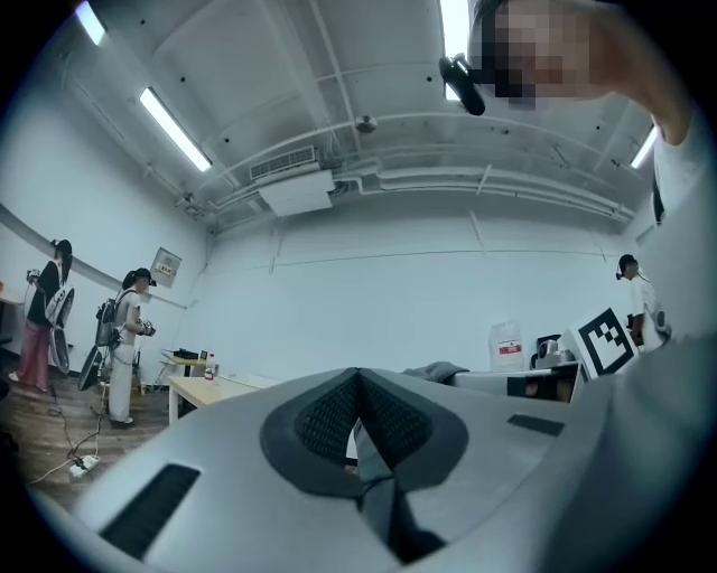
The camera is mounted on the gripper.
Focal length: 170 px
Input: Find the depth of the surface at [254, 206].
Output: ~8.1 ft
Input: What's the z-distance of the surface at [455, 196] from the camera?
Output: ~6.7 ft
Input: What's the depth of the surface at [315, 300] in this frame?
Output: ~6.2 ft
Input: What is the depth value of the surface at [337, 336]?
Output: ~5.5 ft
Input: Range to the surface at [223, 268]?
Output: ~8.1 ft
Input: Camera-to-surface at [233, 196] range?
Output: ~7.0 ft
